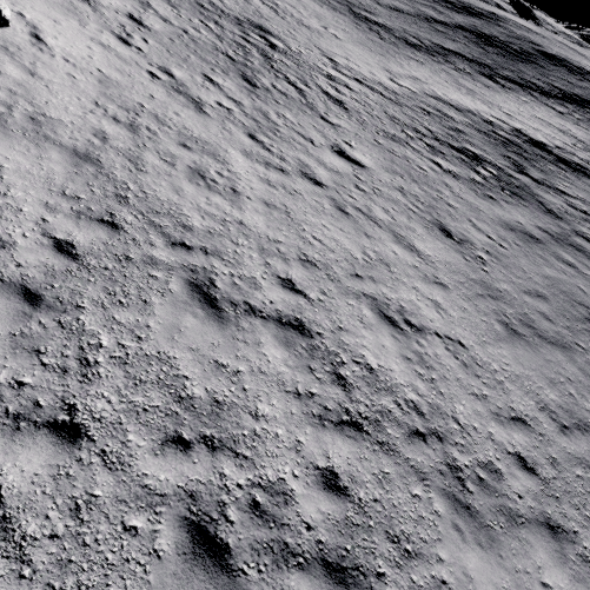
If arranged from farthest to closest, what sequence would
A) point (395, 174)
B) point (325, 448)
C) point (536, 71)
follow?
1. point (536, 71)
2. point (395, 174)
3. point (325, 448)

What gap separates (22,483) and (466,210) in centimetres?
1543

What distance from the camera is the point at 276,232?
9444 millimetres

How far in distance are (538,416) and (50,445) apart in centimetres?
914

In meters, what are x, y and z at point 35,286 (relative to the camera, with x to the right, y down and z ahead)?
(-3.94, -0.10, 5.98)

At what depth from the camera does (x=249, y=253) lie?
849cm

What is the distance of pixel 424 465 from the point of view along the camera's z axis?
619 cm

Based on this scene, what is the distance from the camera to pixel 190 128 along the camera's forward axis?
11399mm

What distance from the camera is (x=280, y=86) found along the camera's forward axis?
56.4 ft

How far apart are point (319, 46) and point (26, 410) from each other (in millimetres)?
27956

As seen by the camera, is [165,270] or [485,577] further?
[165,270]

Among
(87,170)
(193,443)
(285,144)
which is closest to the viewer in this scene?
(193,443)

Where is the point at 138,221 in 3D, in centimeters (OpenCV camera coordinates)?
(-312, -143, 784)

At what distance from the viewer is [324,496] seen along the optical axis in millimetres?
5314

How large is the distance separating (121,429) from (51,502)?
105 cm

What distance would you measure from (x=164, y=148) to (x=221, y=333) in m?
5.94

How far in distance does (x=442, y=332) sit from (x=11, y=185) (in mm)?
9301

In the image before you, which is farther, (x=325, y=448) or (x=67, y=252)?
(x=67, y=252)

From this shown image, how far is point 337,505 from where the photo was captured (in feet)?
17.3

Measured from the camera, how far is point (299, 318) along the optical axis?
7.65 meters

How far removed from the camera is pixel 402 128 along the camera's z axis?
761 inches

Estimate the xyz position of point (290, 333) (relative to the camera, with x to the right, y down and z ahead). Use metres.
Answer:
(-0.08, 0.77, 7.28)

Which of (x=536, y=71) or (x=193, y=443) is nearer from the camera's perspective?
(x=193, y=443)
